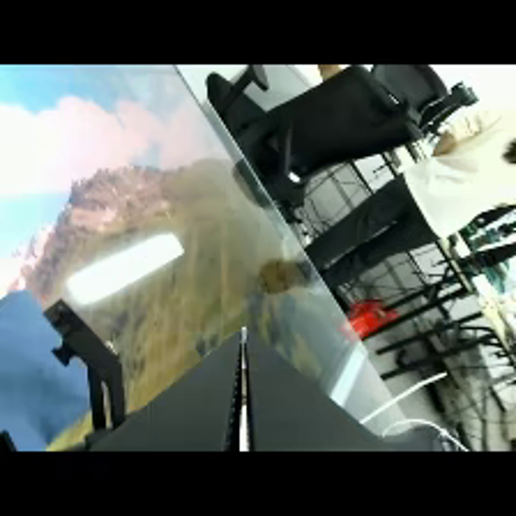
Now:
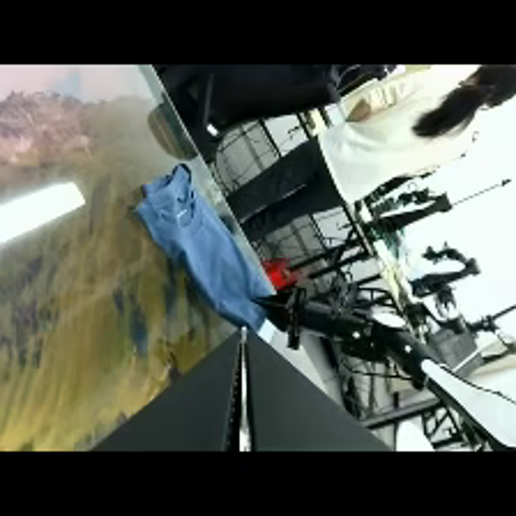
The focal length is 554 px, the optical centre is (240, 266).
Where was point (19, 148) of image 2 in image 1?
[105, 218]
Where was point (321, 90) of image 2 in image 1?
[400, 130]
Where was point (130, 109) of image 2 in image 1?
[208, 170]
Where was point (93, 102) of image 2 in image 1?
[172, 169]
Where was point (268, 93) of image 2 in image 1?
[347, 137]
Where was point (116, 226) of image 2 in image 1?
[196, 280]
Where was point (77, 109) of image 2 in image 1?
[157, 177]
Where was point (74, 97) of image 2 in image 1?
[155, 167]
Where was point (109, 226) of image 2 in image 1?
[190, 281]
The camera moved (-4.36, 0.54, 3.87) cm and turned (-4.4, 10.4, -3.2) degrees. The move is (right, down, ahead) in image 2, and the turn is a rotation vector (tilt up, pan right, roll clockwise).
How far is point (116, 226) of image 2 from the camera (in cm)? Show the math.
In image 1: (196, 280)
Lens distortion: small
With the camera's turn undone = (196, 280) rotated by (4.4, -10.4, 3.2) degrees = (93, 232)
Shift in x = 93 - 116 = -23 px
Pixels from centre = 93 - 240 = -147 px
Depth = (focal length × move right - pixels from centre × move ahead) / shift = (554 × (-4.36) - (-147) × 3.87) / (-23) = (-2415.44 - (-568.89)) / (-23) = -1846.55 / (-23) = 80.3 cm
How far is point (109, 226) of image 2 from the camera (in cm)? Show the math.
In image 1: (190, 281)
Lens distortion: small
With the camera's turn undone = (190, 281) rotated by (4.4, -10.4, 3.2) degrees = (86, 232)
Shift in x = 86 - 109 = -23 px
Pixels from centre = 86 - 240 = -154 px
Depth = (focal length × move right - pixels from centre × move ahead) / shift = (554 × (-4.36) - (-154) × 3.87) / (-23) = (-2415.44 - (-595.98)) / (-23) = -1819.46 / (-23) = 79.1 cm
